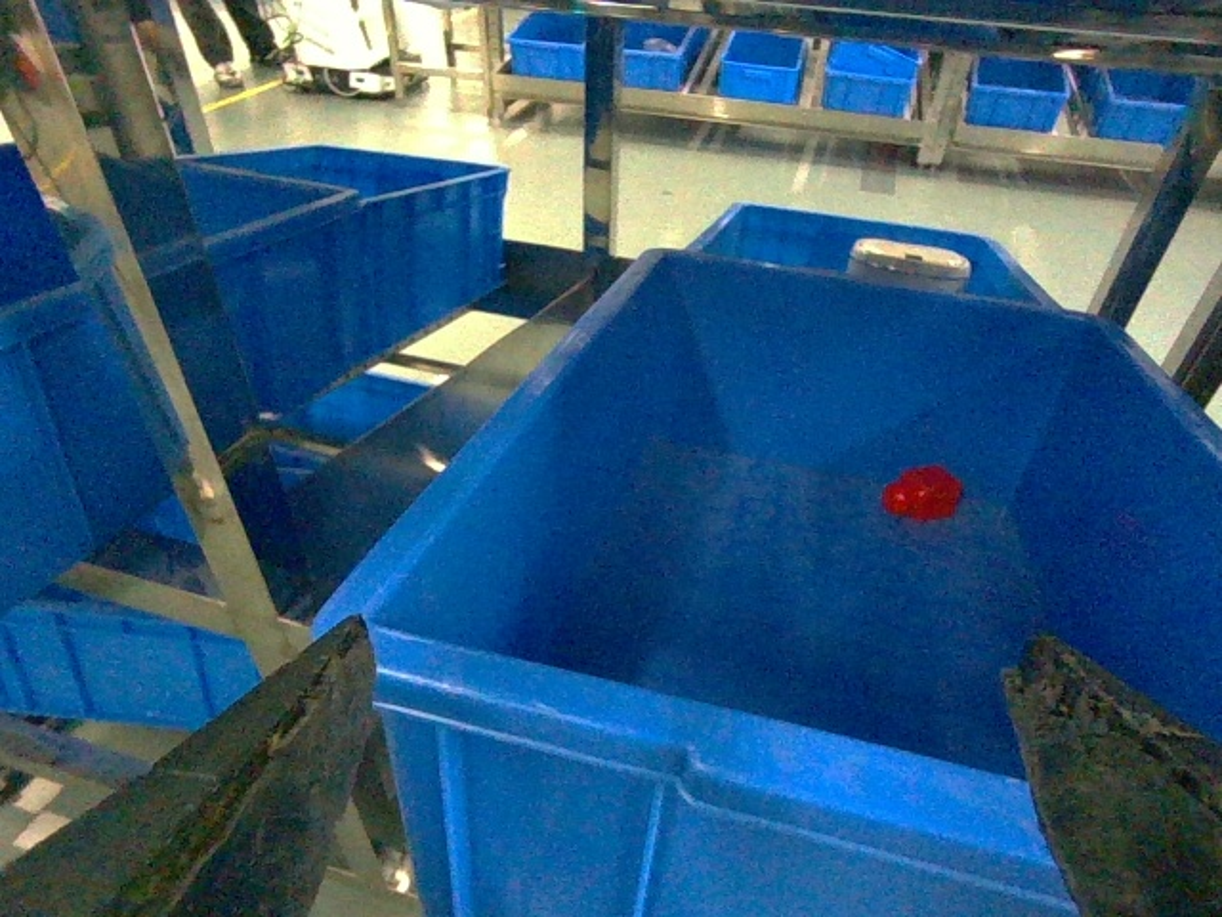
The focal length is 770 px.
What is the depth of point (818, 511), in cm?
61.7
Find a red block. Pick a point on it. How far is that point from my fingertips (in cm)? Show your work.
Where the fingertips would meet: at (692, 645), depth ≈ 10.1 cm
Red block: at (923, 491), depth ≈ 60.9 cm
Ahead = object depth − fingertip depth = 60.9 − 10.1 = 50.8 cm
Right of the fingertips ≈ 22.9 cm
Down from the fingertips ≈ -0.8 cm
Distance = √(ahead² + right² + down²) = √(50.8² + 22.9² + (-0.8)²) = 55.7 cm
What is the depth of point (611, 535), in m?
0.568
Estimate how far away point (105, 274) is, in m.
0.323
